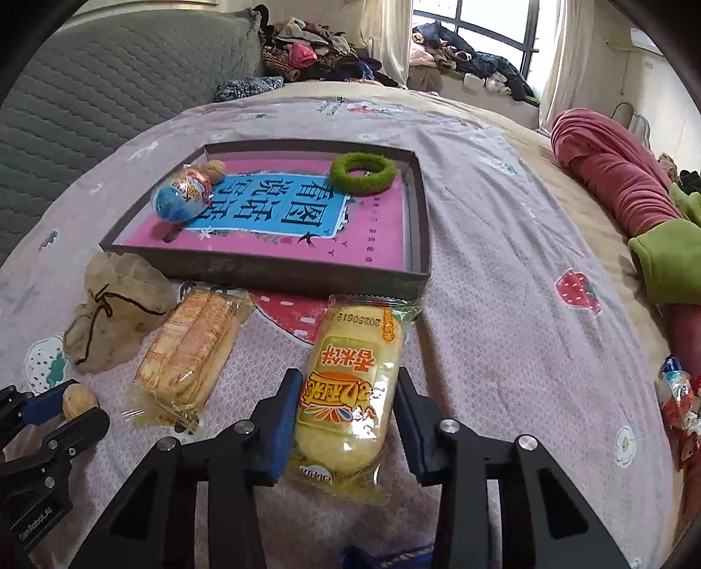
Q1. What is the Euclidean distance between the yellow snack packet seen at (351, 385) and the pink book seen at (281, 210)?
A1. Approximately 20.0 centimetres.

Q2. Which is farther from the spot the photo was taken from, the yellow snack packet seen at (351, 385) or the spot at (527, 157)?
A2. The spot at (527, 157), it's more distant.

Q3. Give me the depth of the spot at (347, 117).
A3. Looks like 44.5 centimetres.

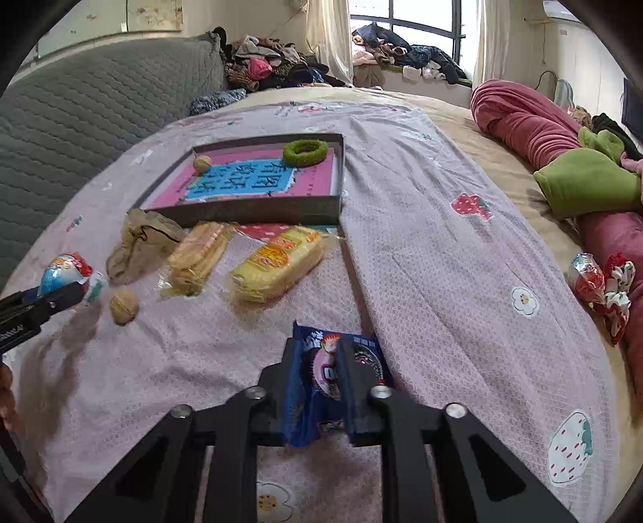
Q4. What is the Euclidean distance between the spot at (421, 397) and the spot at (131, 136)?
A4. Approximately 113.9 centimetres.

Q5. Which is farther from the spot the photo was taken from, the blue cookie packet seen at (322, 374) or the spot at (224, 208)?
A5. The spot at (224, 208), it's more distant.

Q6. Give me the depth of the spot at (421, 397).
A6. Looks like 13.2 centimetres.

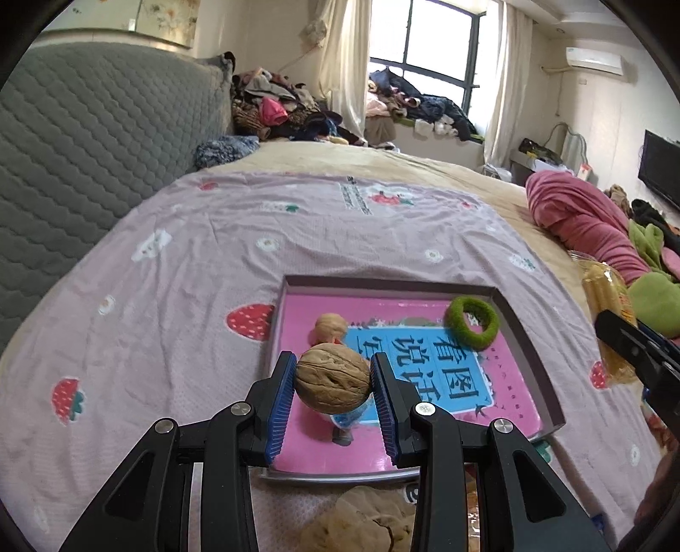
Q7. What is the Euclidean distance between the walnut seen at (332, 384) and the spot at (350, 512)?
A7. Approximately 10.0 centimetres.

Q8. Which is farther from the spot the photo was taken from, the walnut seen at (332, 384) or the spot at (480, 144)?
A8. The spot at (480, 144), it's more distant.

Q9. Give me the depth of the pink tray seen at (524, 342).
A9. Looks like 26.9 centimetres.

